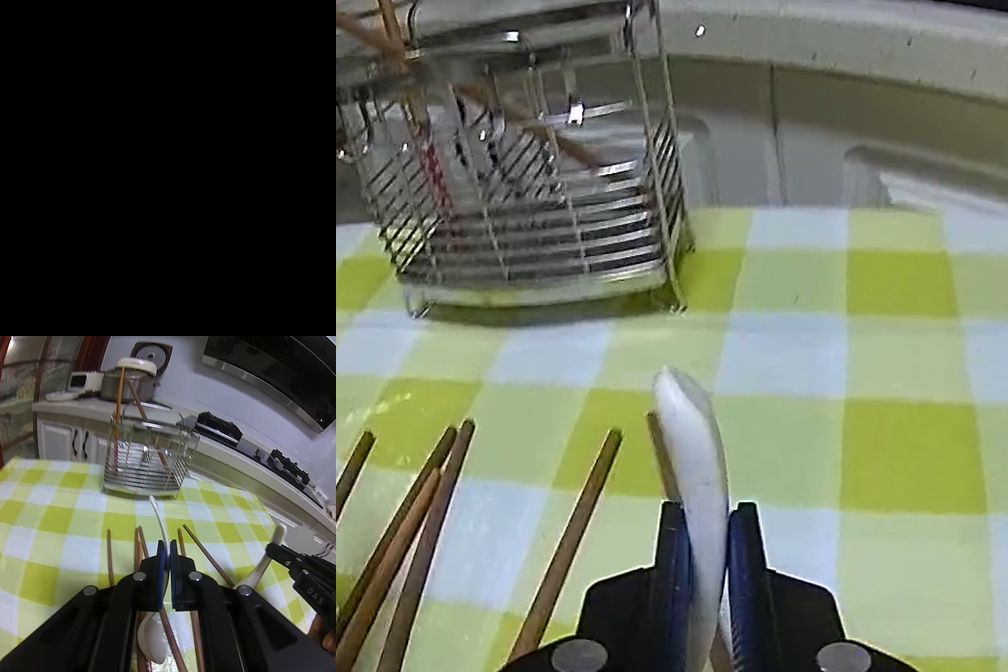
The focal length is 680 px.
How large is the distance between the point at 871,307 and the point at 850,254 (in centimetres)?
4.8

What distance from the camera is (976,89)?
37.0cm

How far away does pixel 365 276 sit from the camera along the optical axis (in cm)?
42.5

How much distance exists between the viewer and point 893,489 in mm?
242

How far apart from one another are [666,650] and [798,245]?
314 millimetres

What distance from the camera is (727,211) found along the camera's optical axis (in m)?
0.413

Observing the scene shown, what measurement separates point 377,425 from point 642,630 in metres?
0.265

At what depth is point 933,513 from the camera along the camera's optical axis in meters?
0.230

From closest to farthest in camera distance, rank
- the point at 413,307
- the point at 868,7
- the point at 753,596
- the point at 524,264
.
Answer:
the point at 753,596 → the point at 524,264 → the point at 413,307 → the point at 868,7

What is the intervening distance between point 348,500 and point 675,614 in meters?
0.237

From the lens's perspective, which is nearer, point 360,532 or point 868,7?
point 360,532

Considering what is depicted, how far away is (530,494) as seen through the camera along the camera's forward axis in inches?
10.46

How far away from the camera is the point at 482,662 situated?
8.26 inches

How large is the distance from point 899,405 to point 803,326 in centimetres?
6.6

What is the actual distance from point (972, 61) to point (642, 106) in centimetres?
22.3

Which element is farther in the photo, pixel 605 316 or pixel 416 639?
pixel 605 316

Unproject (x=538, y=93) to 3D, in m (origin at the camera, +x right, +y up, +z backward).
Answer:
(-0.055, 0.099, -0.264)

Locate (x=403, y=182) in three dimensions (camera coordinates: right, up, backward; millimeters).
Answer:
(-129, 74, -305)

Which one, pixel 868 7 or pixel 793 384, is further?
pixel 868 7

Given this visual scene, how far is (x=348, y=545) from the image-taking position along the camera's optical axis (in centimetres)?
25.6

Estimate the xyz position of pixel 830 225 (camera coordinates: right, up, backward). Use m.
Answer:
(0.092, 0.064, -0.387)

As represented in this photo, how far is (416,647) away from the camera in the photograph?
0.217 metres

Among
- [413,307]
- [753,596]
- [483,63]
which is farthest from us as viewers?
[413,307]
